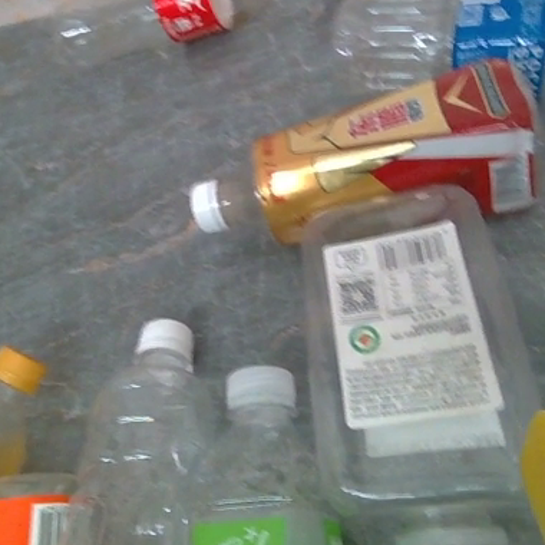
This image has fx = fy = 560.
Operator: If a laser pointer held at the green-label bottle seen at (257, 518) put its dot on the flattened white-label bottle seen at (415, 346), in which direction across the image was it shining, left or right?
(A) right
(B) left
Robot: (A) right
Operator: To push the gold-and-red bottle seen at (393, 151) away from the green-label bottle seen at (257, 518), should I put my hand on the left or right side of the gold-and-red bottle seen at (393, 151), as seen from the camera?
(A) right
(B) left
Robot: (B) left
